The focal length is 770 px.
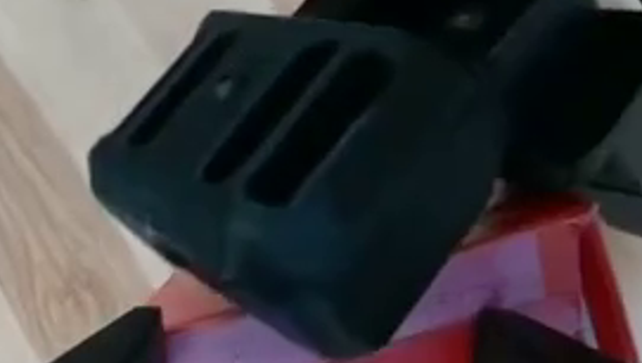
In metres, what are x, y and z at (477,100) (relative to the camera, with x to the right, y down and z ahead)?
(0.017, -0.009, 0.085)

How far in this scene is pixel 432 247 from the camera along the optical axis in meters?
0.086

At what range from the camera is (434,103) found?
0.082 meters

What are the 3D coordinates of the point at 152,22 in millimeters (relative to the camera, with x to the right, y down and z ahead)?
(-62, -58, 276)

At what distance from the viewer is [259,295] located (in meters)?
0.077

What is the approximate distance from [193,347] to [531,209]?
50 mm

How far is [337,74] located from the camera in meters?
0.084

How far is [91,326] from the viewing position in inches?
9.56

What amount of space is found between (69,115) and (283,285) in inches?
8.47

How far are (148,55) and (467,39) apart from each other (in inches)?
7.59

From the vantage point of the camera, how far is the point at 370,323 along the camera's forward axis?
0.081 m

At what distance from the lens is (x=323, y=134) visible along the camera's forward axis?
83 millimetres

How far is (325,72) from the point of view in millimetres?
84

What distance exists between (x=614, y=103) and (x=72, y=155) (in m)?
0.205

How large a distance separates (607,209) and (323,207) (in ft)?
0.193

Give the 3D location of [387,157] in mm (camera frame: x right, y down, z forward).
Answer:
(7, -2, 80)

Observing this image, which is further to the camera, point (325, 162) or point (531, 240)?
point (531, 240)

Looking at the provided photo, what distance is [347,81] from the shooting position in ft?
0.277

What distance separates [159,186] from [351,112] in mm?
23
